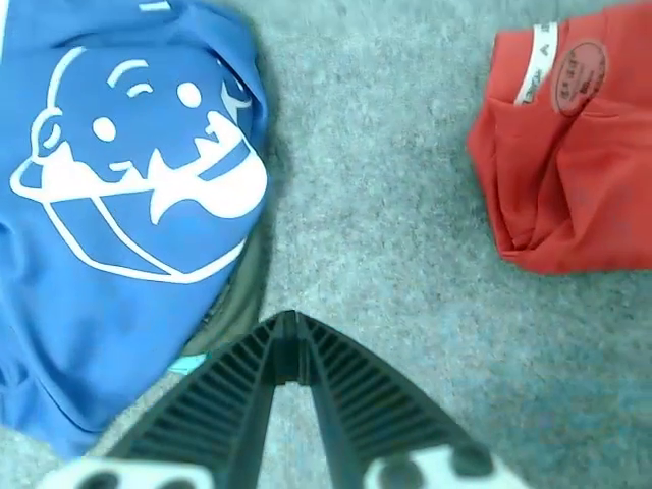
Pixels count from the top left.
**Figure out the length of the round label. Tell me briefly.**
It's 3.6 cm long.

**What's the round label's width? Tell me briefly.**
The round label: about 2.1 cm.

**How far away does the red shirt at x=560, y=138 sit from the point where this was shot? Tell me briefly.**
About 22.0 cm from the camera.

